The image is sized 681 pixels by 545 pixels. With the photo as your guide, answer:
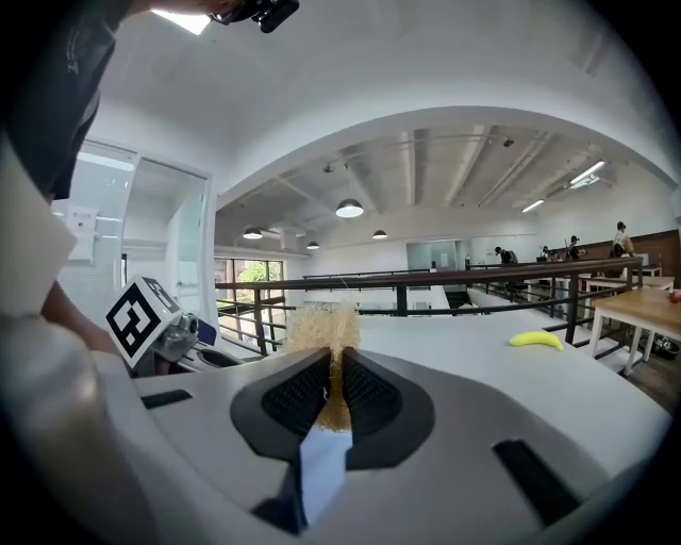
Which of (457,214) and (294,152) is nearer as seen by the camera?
(294,152)

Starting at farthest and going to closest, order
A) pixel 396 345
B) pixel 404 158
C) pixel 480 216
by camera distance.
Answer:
1. pixel 480 216
2. pixel 404 158
3. pixel 396 345

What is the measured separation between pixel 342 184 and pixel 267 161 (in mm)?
3417

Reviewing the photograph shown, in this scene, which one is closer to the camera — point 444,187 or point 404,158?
point 404,158

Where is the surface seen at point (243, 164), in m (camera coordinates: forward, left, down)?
(1.591, 1.202, -1.307)

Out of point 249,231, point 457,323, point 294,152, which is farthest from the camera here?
point 249,231

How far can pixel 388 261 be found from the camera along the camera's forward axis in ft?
21.146

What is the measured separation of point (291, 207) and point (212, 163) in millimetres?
3947

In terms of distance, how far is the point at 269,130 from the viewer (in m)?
1.425

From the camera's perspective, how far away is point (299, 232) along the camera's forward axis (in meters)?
5.820

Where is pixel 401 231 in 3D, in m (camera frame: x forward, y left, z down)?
(6.239, -2.469, -1.599)

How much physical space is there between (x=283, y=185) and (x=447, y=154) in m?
4.440

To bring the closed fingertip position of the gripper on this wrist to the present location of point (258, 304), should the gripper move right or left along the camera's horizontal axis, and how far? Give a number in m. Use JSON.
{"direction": "left", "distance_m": 0.831}

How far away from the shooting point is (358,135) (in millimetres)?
1110

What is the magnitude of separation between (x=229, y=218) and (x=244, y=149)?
4001 millimetres

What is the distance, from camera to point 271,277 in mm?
6613

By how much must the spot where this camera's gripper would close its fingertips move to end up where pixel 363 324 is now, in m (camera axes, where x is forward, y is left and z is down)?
(0.694, -0.122, 0.221)

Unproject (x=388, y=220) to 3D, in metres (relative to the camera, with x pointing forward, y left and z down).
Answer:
(6.396, -1.990, -2.075)

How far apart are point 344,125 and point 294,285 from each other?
4.549 ft

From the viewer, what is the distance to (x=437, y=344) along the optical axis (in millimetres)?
497

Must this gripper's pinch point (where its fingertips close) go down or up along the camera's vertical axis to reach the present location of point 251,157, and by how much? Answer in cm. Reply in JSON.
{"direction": "up", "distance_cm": 139.6}

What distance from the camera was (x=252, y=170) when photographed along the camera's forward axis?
4.888 ft

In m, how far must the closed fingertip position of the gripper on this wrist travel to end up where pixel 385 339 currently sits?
0.575

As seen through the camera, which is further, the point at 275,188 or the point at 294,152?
the point at 275,188

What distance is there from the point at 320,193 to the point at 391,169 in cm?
222.0

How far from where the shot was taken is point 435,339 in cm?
54.2

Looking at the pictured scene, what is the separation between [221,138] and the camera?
1.653 m
